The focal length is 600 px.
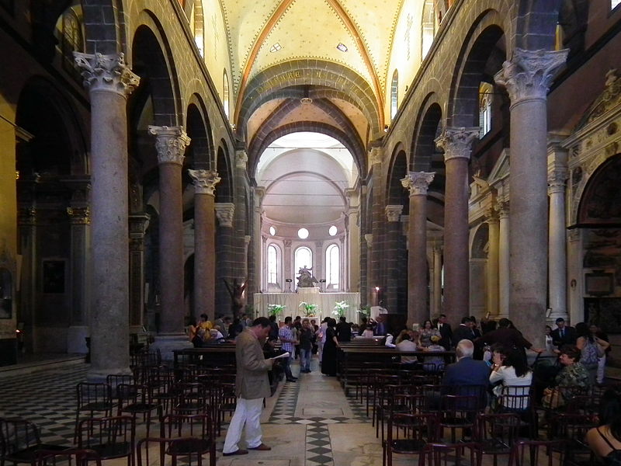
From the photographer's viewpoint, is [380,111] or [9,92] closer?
[9,92]

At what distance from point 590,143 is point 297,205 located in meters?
37.3

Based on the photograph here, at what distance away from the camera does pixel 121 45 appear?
984 centimetres

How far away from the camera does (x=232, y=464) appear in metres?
6.14

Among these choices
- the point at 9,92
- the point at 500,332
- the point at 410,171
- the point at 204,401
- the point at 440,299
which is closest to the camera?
the point at 204,401

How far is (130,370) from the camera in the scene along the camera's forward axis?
31.8 feet

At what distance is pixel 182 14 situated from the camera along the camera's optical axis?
1411cm

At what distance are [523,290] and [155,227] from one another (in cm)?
2086

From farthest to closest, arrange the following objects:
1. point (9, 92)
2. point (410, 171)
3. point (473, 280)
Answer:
point (473, 280) → point (410, 171) → point (9, 92)

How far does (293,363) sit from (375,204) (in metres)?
9.50

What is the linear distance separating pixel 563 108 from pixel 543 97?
5841 millimetres

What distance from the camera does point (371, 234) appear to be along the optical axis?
2795 centimetres

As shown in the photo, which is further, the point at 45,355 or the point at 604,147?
the point at 45,355

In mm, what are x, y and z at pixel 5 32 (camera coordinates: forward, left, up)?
(12156, 6190, 4066)

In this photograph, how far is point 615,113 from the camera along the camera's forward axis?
38.5 feet

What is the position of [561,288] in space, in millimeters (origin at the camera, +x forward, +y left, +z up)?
(13859, -5802, -1282)

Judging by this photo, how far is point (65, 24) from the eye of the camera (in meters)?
15.0

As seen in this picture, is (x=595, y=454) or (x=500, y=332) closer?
(x=595, y=454)

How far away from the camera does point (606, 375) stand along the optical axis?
11648 mm

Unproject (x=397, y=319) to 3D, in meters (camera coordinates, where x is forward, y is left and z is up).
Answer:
(23.52, -3.39, -3.39)

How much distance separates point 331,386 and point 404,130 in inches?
405

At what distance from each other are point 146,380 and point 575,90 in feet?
37.1

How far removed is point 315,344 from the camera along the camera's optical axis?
20.4 meters
